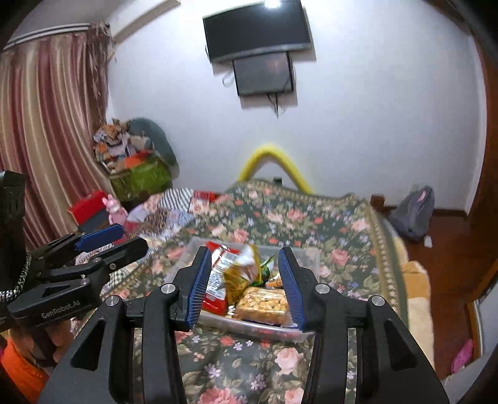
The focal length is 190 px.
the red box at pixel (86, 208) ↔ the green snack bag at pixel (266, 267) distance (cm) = 111.3
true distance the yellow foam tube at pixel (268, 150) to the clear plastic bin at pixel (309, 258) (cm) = 118.9
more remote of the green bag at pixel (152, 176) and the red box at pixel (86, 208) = green bag
